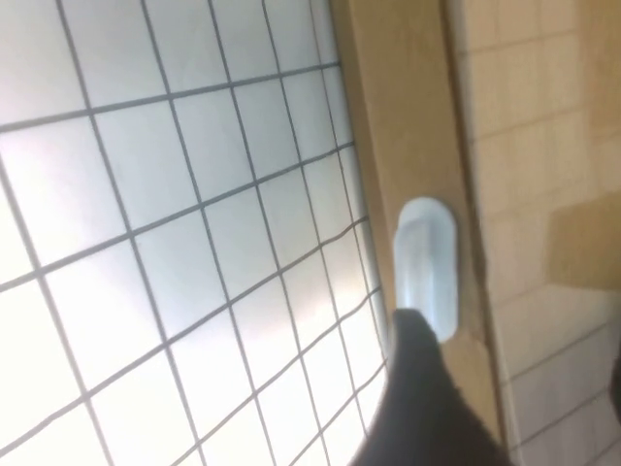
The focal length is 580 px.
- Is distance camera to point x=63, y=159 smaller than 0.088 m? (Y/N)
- N.
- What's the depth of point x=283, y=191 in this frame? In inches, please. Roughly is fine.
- 13 in.
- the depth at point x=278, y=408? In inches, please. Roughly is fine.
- 12 in.
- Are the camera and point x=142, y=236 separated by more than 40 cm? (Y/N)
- N.
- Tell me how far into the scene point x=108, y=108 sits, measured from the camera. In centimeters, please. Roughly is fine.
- 23 cm.
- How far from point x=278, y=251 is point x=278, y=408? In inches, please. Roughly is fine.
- 3 in.
